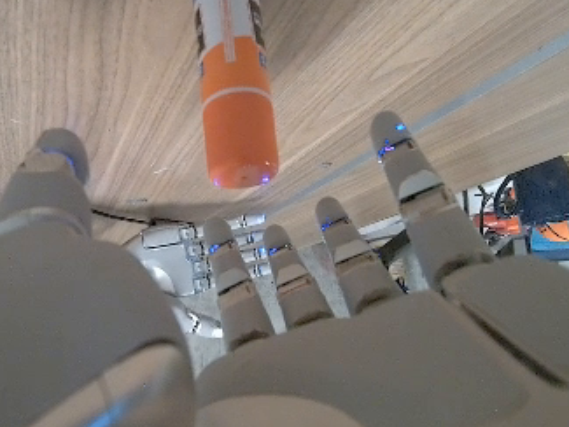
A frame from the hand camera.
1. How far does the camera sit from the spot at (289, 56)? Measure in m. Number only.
0.255
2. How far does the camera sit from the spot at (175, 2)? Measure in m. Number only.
0.197
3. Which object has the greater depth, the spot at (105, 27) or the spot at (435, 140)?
spot at (435, 140)
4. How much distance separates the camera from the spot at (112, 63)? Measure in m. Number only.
0.230
